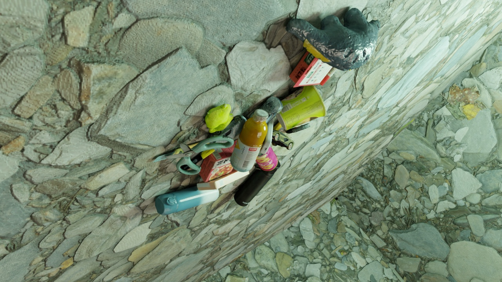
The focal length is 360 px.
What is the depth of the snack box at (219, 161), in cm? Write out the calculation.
Edges: (236, 141), (202, 181)
True size parallel to the image plane: about 15.6 cm
Apparent size = sqrt((236 - 202)^2 + (181 - 141)^2) = 52 px
Distance from the camera = focal length * true size / apparent size = 360 * 15.6 / 52 = 108.0 cm
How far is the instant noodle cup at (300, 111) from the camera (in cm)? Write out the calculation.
Edges: (274, 126), (325, 107)
True size parallel to the image plane: about 15.5 cm
Apparent size = sqrt((325 - 274)^2 + (126 - 107)^2) = 54 px
Distance from the camera = focal length * true size / apparent size = 360 * 15.5 / 54 = 103.3 cm
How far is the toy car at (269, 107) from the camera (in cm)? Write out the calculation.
Edges: (266, 120), (282, 104)
True size parallel to the image plane: about 6.2 cm
Apparent size = sqrt((282 - 266)^2 + (120 - 104)^2) = 23 px
Distance from the camera = focal length * true size / apparent size = 360 * 6.2 / 23 = 97.0 cm
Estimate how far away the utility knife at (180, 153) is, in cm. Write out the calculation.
Edges: (157, 156), (210, 153)
True size parallel to the image plane: about 13.6 cm
Apparent size = sqrt((210 - 157)^2 + (156 - 153)^2) = 53 px
Distance from the camera = focal length * true size / apparent size = 360 * 13.6 / 53 = 92.4 cm
